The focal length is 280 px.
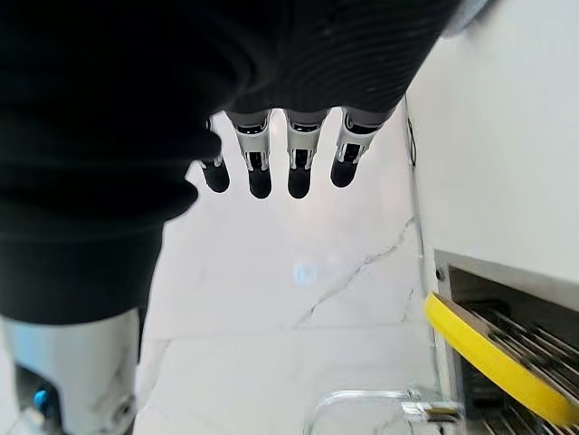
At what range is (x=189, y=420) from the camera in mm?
764

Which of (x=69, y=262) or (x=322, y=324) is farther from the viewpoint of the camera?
(x=322, y=324)

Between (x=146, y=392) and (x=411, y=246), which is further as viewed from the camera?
(x=146, y=392)

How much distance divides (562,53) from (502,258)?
0.665 ft

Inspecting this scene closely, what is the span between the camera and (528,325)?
0.304 meters

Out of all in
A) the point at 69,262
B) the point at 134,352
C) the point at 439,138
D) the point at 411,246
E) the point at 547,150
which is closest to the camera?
the point at 69,262

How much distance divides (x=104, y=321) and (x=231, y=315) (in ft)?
2.301

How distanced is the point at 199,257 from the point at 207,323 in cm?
17.1

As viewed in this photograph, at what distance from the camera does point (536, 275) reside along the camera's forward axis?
0.261 metres

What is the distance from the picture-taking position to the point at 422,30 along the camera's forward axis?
62mm

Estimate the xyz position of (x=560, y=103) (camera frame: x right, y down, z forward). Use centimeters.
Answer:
(21.2, -9.5, 20.8)

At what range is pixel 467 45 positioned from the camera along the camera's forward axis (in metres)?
0.343

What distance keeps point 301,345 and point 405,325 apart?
0.808ft

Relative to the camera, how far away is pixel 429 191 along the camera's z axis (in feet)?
1.827

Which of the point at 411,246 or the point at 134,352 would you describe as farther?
the point at 411,246

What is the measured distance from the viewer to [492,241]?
1.107 feet

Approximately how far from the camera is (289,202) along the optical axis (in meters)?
0.695

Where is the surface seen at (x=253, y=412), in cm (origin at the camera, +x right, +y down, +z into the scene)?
(-5.5, 46.3, 73.0)

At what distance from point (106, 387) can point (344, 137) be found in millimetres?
133

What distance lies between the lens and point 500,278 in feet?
1.071

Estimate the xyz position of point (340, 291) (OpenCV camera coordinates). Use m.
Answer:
(0.155, 0.143, 0.677)

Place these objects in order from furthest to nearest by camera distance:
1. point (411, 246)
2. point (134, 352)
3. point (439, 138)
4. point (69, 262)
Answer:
point (411, 246) > point (439, 138) > point (134, 352) > point (69, 262)

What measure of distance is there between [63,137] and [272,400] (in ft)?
2.643
